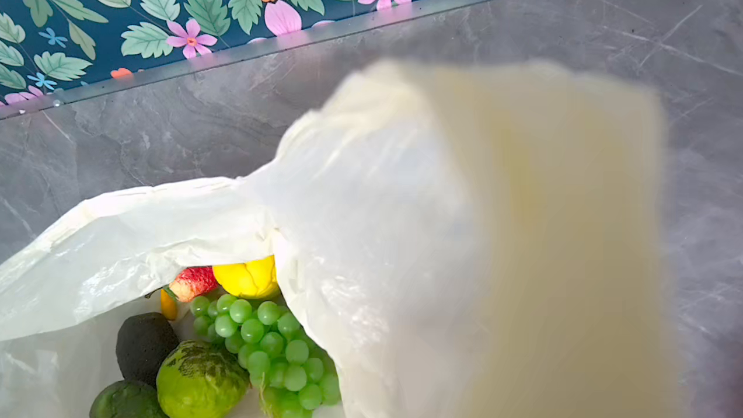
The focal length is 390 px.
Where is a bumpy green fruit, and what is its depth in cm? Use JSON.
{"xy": [198, 386], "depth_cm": 30.8}
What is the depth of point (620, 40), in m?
0.338
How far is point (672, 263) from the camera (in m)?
0.291
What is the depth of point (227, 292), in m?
0.339
